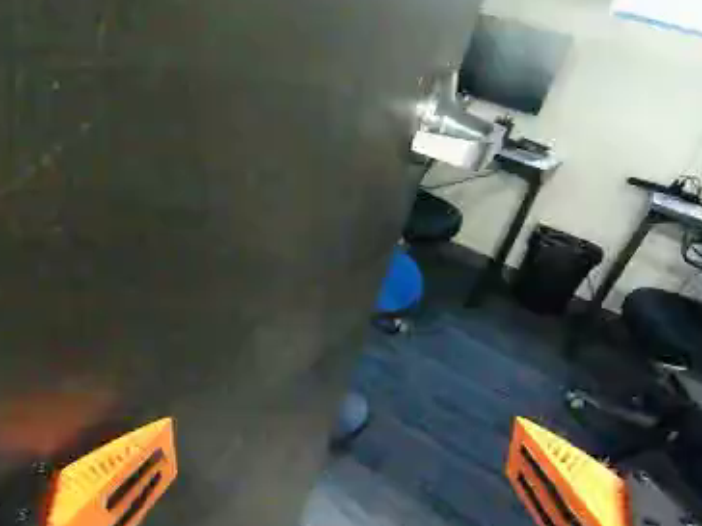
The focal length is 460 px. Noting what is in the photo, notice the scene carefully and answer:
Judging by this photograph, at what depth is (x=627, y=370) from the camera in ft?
7.327

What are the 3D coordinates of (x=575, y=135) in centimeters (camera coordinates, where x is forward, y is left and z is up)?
(257.6, -116.3, 64.6)

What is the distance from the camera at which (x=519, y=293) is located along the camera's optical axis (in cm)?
267.8

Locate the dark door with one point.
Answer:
(58, 137)

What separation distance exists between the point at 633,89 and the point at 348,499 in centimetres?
234.9

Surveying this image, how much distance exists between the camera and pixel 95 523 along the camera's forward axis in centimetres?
12.6

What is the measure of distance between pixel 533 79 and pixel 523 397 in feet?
5.346

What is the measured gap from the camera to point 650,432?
5.666ft

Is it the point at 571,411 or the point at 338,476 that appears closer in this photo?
the point at 338,476

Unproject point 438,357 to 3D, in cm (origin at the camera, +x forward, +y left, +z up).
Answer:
(193.9, -36.9, -40.6)

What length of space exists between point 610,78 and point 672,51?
254 mm

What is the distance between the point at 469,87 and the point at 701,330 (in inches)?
67.51

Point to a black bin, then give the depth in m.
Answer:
[554, 270], 2.533 m

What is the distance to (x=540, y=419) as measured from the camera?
1728 mm

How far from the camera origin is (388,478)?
4.208 feet

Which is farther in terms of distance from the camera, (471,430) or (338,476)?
(471,430)

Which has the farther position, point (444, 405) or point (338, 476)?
point (444, 405)

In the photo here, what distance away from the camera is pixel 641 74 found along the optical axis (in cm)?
238.9

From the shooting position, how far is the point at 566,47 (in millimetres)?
2425
